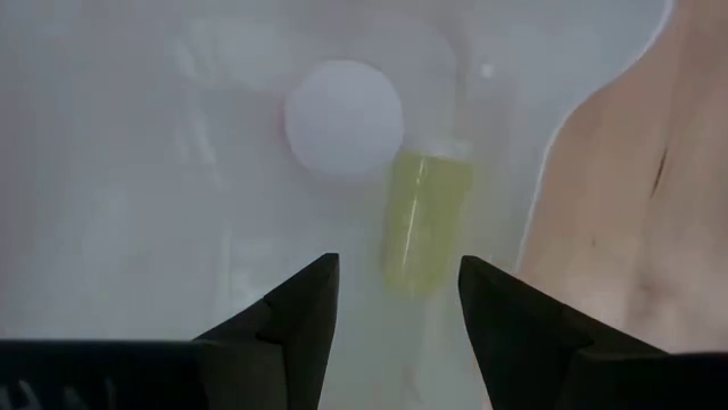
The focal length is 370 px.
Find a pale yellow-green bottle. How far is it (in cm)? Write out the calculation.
Pixel: (430, 186)
Opposite edges: (414, 295), (437, 142)
Apparent span = √((437 − 414)² + (295 − 142)²) = 155 px
Actual span ≈ 7.1 cm
Distance from the camera = focal length × actual span / apparent span = 370 × 7.1 / 155 = 16.9 cm
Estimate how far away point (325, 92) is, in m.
0.141
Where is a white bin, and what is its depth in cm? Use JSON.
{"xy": [167, 212], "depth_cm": 13.5}
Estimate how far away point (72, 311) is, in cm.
13.0
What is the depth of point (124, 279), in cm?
13.3
